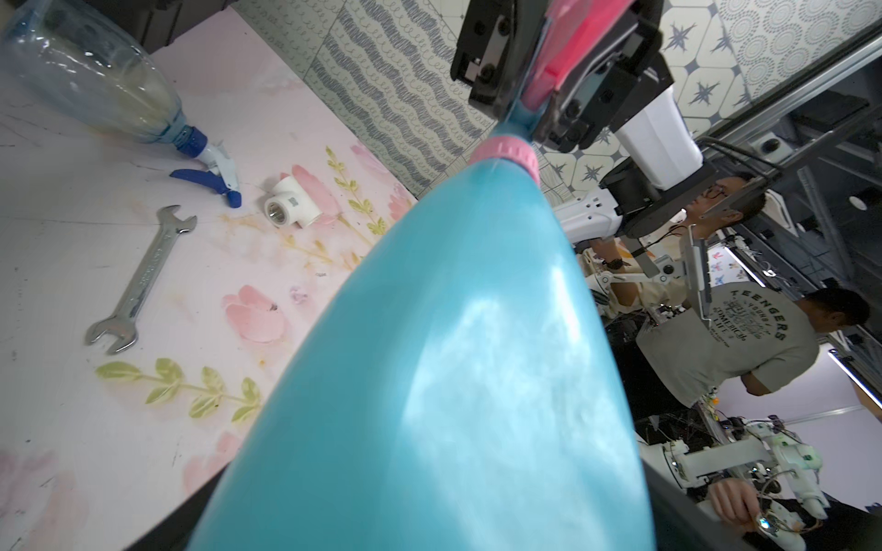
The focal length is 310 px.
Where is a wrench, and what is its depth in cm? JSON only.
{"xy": [117, 324], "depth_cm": 24.9}
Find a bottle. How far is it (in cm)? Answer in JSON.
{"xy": [69, 54], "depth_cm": 25.8}
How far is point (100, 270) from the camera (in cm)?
26.0
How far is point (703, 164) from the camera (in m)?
0.398
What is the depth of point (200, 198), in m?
0.353
